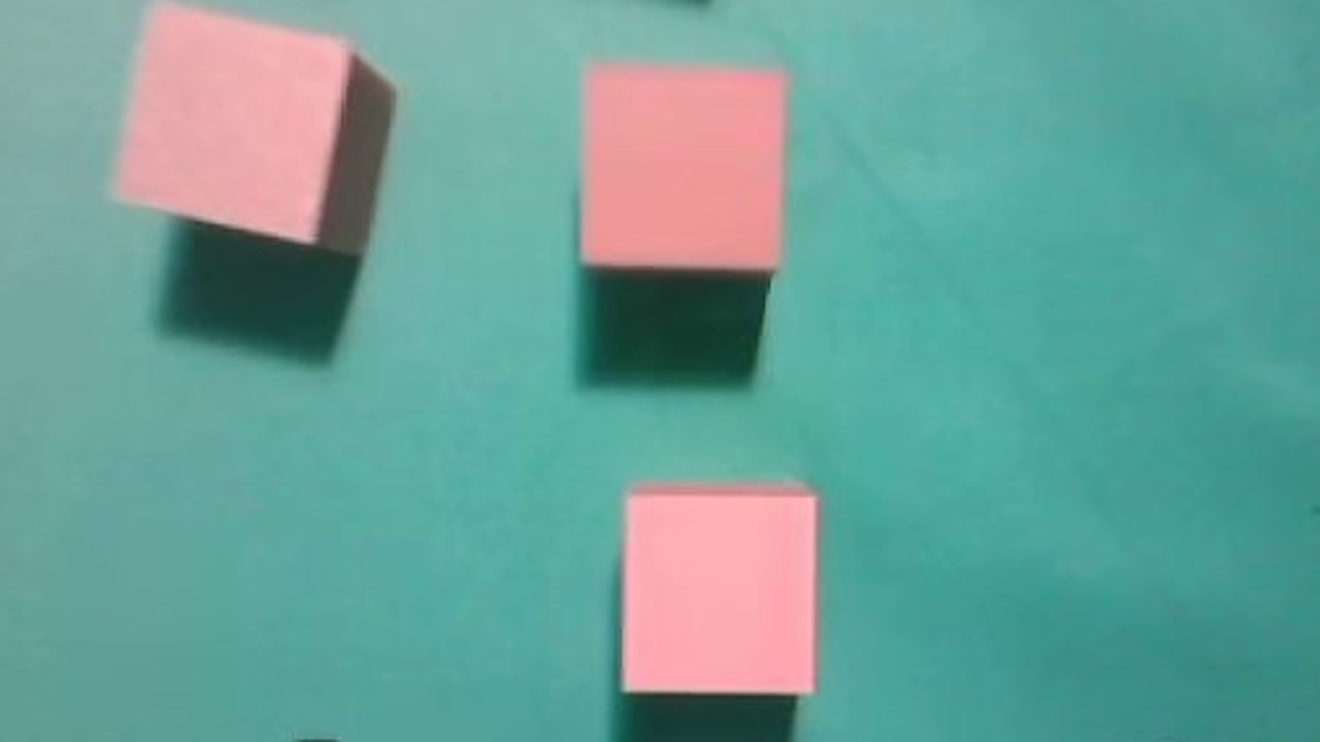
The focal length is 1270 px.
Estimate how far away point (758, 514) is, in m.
0.19
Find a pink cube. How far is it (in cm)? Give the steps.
Pixel: (259, 123)
Edges: (235, 228), (279, 27)
Apparent span = √((279 - 235)² + (228 - 27)²) = 206 px
True span ≈ 3.0 cm
Depth = focal length × true span / apparent span = 1270 × 3.0 / 206 = 18.5 cm
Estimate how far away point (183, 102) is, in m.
0.18
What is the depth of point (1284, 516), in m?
0.22
